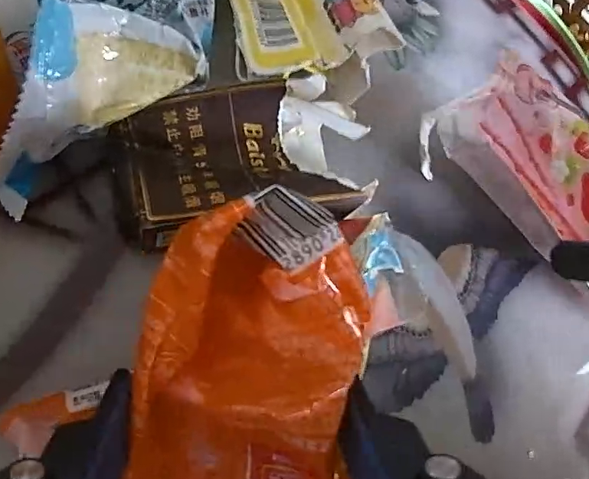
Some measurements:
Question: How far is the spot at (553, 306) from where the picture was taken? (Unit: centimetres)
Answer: 20.9 cm.

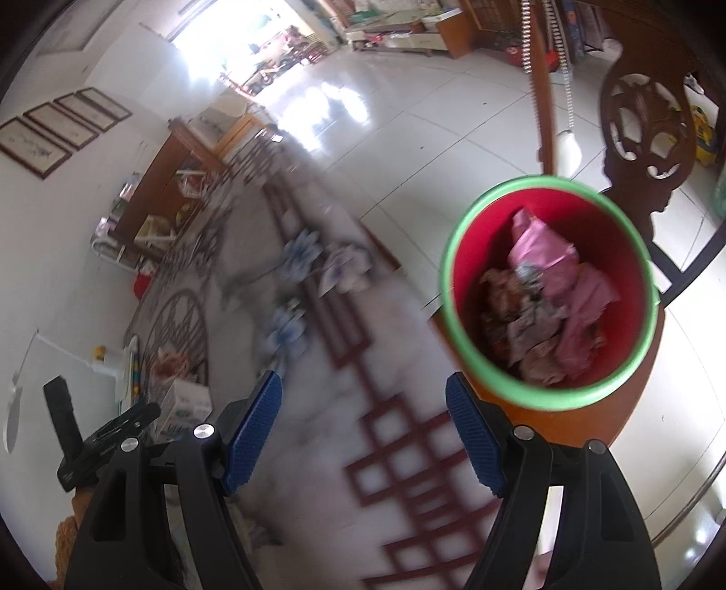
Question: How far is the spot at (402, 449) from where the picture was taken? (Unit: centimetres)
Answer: 17.3 cm.

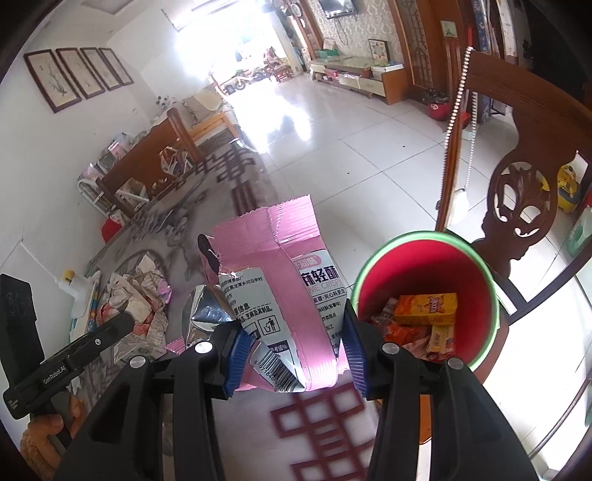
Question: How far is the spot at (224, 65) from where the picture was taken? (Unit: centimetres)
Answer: 361.2 cm.

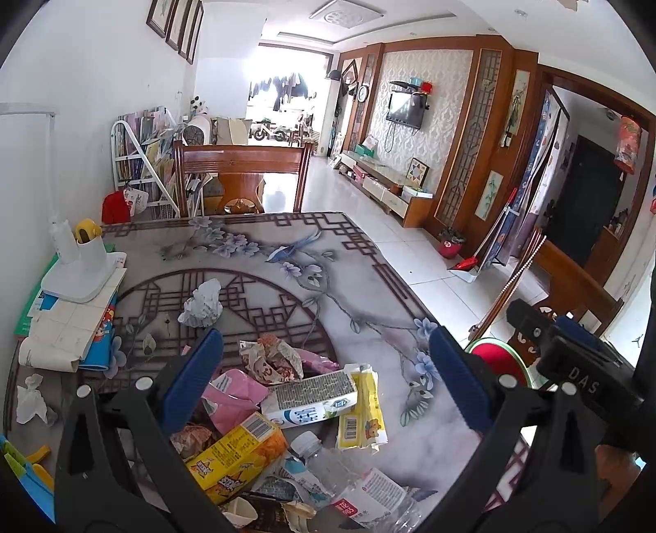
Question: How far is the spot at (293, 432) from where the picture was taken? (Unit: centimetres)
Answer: 26.1 cm.

